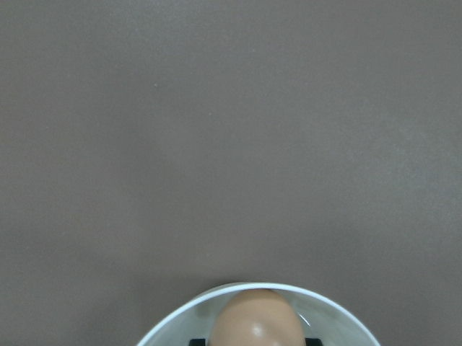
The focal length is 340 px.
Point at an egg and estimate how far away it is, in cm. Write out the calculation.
Location: (257, 318)
Endpoints: (217, 317), (298, 317)
Span in pixels = 298 - 217 = 81 px
Real span ≈ 3.5 cm
Depth = focal length * real span / span in pixels = 340 * 3.5 / 81 = 14.7 cm
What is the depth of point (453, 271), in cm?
18.9
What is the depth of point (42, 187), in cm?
16.8
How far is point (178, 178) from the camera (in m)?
0.17
